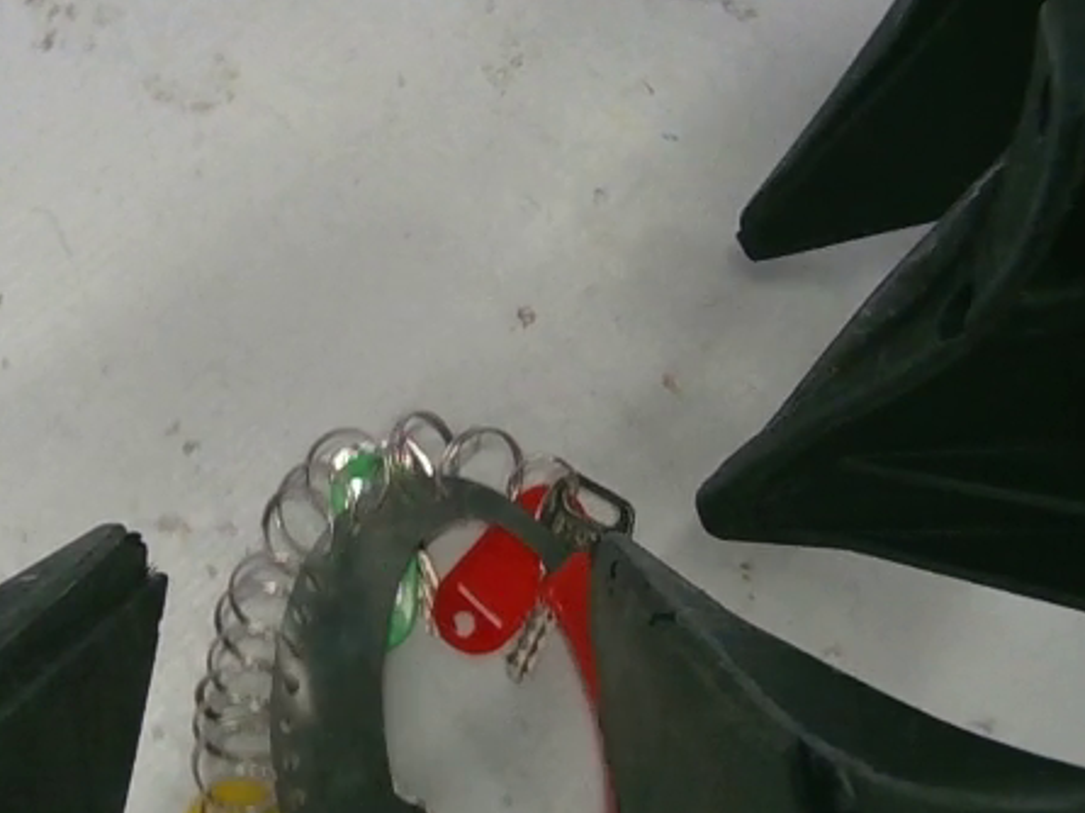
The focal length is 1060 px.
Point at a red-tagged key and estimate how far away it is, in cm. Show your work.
Location: (487, 587)
Edge pixels: (445, 640), (531, 554)
Size in pixels = √((531 - 445)² + (640 - 554)²) = 122 px
Real size ≈ 3.0 cm
Depth = focal length × real size / size in pixels = 1060 × 3.0 / 122 = 26.1 cm
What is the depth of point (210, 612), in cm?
25.3
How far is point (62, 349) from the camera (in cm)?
26.7
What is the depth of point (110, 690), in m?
0.12
